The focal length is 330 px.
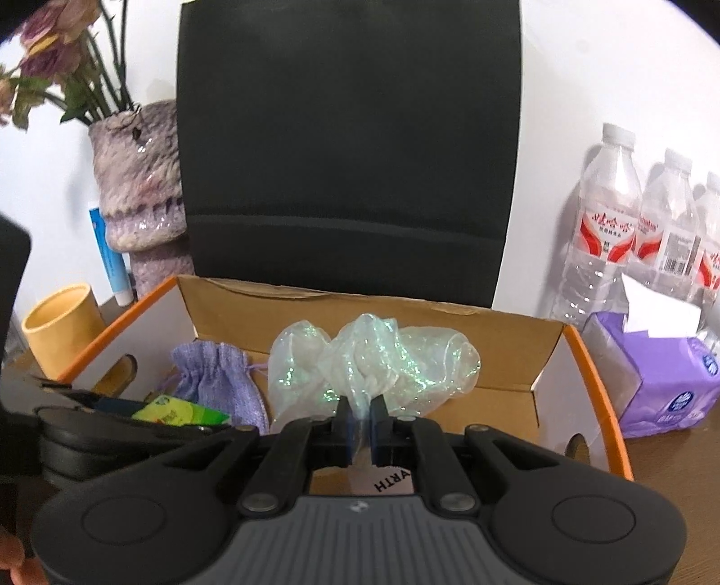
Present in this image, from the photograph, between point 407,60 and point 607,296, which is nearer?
point 407,60

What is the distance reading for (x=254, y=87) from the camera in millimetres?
177

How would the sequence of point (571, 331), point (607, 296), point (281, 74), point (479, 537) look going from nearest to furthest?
point (479, 537), point (281, 74), point (571, 331), point (607, 296)

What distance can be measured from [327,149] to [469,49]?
0.110 metres

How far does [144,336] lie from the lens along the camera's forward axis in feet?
0.765

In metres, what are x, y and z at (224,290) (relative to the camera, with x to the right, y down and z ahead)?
(-0.112, -0.028, 0.260)

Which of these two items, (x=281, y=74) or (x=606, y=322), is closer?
(x=281, y=74)

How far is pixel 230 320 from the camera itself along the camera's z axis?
0.276 m

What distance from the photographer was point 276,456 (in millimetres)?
73

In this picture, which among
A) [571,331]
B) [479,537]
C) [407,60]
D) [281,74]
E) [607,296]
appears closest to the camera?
[479,537]

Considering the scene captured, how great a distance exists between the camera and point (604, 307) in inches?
9.39

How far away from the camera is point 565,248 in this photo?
0.291 meters

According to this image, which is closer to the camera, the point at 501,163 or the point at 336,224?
the point at 501,163

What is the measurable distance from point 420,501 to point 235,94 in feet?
0.830

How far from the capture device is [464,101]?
15.2 centimetres

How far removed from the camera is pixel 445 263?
0.692 feet

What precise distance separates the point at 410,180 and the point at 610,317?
196mm

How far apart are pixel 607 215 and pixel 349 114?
0.220m

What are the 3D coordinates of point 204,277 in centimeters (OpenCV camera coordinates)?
(-14.1, -4.3, 27.7)

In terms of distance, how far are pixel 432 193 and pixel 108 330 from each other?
0.246 meters

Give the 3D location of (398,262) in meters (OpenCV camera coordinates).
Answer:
(0.026, -0.042, 0.221)

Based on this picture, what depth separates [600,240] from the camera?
0.226m

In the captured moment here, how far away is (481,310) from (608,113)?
0.243 m
